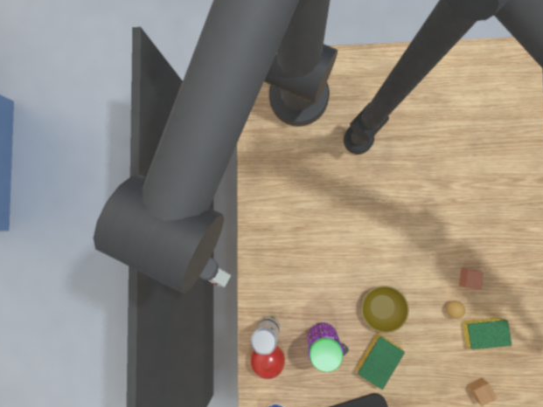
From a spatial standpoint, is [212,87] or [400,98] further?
[400,98]

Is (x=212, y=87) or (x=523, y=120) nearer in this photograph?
(x=212, y=87)

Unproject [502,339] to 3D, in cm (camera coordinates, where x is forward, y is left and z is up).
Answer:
(88.6, -49.8, -29.3)

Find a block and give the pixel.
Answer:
(471, 279)

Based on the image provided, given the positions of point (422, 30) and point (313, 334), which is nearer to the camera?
point (422, 30)

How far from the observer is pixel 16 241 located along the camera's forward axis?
1706 mm

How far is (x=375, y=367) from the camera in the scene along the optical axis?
2.945 ft

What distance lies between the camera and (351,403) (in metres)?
0.92

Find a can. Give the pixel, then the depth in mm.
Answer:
[266, 335], 825 mm

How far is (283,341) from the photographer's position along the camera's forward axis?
95.3 cm

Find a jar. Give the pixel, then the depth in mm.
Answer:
(324,347), 804 mm

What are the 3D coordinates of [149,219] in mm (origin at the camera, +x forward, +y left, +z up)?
(463, 138, -18)

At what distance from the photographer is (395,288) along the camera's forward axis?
0.91 m

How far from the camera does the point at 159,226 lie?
1.510 ft

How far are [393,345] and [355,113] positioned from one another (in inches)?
21.11

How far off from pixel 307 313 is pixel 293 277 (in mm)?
90

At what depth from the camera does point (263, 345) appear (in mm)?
824

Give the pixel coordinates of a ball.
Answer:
[455, 309]

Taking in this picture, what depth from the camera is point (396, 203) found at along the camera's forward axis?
95.7 cm

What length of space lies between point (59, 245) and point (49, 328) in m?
0.34

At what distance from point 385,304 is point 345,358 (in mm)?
154
